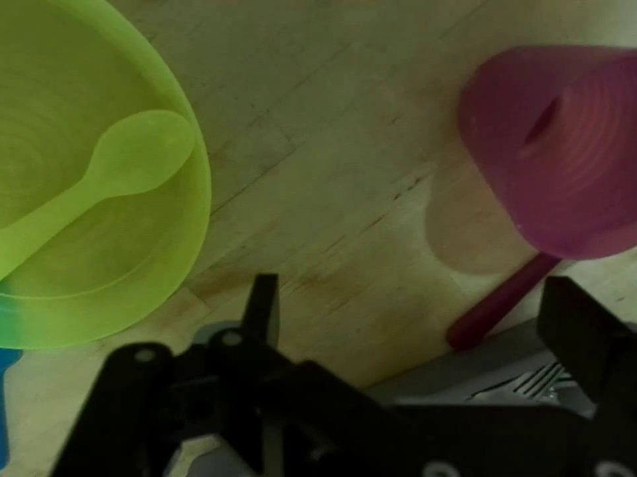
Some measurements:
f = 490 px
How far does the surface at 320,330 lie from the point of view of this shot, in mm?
302 millimetres
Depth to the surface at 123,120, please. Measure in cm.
22.3 centimetres
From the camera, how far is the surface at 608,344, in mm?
125 millimetres
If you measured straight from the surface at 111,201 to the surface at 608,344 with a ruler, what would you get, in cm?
22.0 centimetres
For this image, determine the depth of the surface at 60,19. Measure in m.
0.204 metres
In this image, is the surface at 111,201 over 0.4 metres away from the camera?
no
